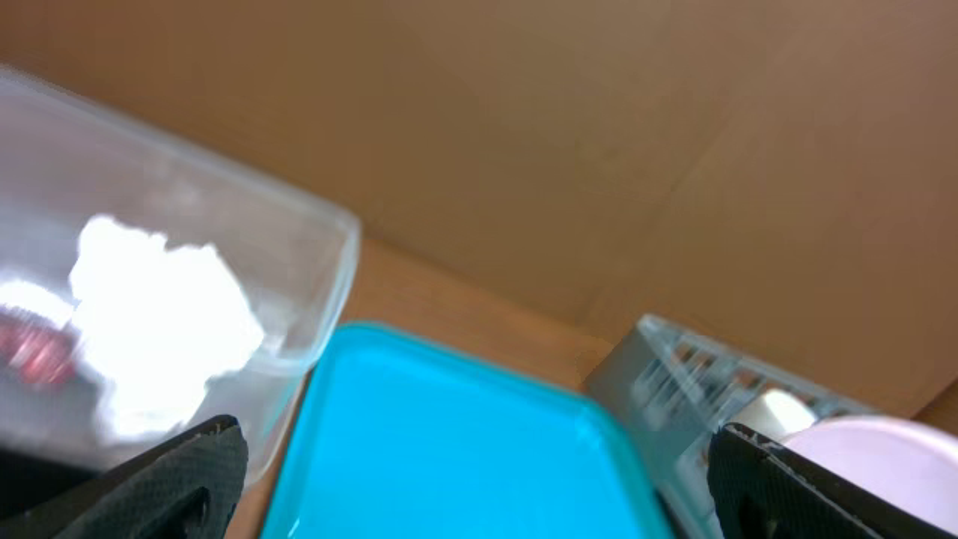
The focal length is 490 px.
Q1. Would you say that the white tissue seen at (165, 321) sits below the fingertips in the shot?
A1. no

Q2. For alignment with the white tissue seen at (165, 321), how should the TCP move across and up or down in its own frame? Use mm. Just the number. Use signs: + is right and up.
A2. -183, -76

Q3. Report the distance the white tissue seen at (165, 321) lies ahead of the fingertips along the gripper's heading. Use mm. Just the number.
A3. 167

